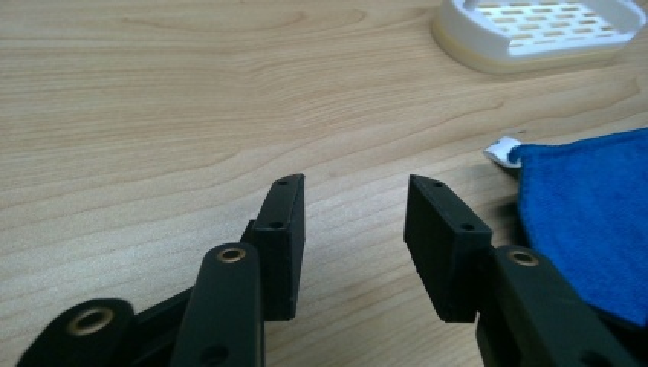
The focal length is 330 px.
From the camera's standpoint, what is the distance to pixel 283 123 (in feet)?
0.500

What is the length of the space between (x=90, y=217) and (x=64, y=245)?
0.037 ft

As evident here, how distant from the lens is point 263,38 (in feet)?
0.596

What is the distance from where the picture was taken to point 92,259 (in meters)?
0.106

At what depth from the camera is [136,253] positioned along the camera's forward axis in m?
0.110

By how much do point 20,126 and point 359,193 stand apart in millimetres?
135

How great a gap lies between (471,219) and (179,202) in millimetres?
99

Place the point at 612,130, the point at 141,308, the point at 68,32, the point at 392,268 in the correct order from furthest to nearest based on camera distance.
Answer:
the point at 612,130
the point at 68,32
the point at 392,268
the point at 141,308

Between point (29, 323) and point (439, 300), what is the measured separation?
0.373 feet

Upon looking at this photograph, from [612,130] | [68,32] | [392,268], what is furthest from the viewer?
[612,130]

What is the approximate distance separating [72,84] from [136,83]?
0.025m

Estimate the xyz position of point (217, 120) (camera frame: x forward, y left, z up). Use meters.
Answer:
(0.146, 0.046, 0.028)

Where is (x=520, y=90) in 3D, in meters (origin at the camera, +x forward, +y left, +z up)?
(0.204, -0.122, 0.057)

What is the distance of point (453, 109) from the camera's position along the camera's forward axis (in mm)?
181

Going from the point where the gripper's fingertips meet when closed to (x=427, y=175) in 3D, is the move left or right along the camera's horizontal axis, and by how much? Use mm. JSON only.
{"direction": "right", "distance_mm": 37}

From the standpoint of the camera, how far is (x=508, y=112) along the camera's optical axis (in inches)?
7.46

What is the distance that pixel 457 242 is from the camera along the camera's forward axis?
7.1cm

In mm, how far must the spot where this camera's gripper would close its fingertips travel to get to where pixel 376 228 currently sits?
26

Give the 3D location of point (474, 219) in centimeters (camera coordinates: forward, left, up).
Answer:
(7.6, -3.5, -0.8)

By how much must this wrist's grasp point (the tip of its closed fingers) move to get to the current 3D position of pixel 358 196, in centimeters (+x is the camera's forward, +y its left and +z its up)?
(2.7, -0.4, 0.1)

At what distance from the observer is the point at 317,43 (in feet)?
0.620

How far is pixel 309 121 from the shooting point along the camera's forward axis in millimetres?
156

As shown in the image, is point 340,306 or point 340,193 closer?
point 340,306

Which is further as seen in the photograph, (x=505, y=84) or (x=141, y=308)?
(x=505, y=84)

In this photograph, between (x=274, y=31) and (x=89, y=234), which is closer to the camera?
(x=89, y=234)

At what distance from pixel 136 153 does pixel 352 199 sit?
88 mm

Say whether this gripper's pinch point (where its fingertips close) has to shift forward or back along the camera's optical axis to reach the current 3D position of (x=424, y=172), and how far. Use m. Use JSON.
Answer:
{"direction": "forward", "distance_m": 0.041}
